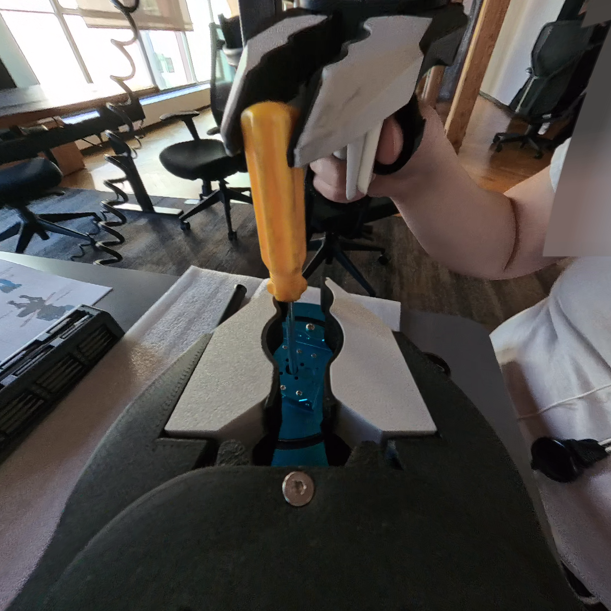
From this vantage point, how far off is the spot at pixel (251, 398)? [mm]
72 mm

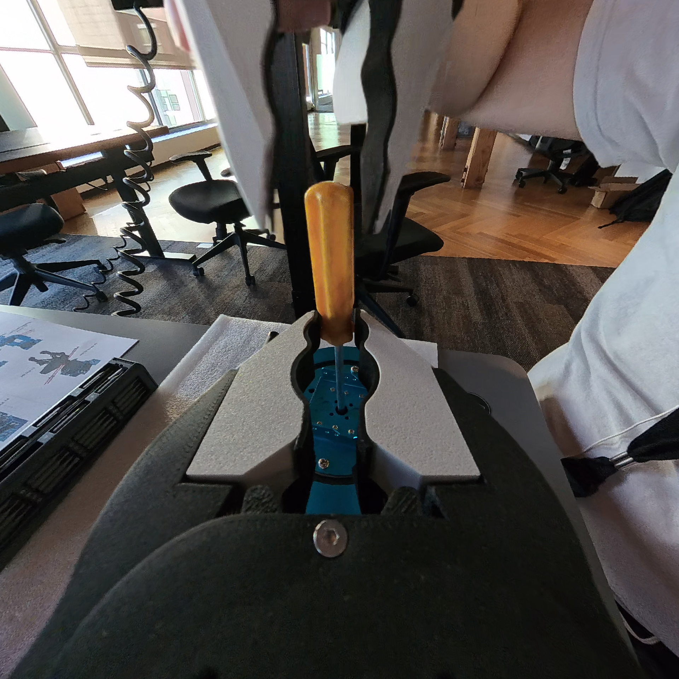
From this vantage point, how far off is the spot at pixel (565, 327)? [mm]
1425 mm

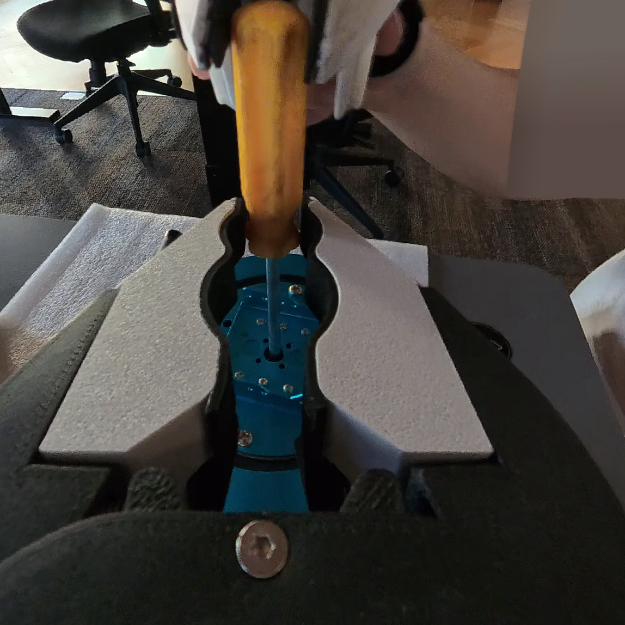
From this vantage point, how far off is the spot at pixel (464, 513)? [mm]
64 mm

